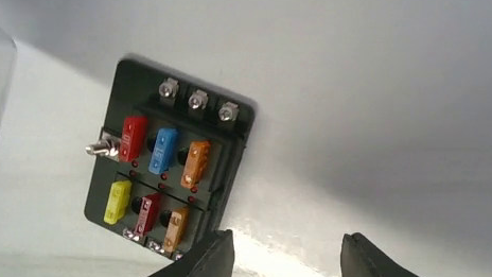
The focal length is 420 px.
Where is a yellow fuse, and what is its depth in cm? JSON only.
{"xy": [120, 190], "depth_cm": 17.9}
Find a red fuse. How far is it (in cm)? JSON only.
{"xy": [135, 126], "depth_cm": 17.2}
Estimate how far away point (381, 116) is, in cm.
17.5
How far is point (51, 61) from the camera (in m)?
0.21
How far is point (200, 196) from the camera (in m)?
0.18
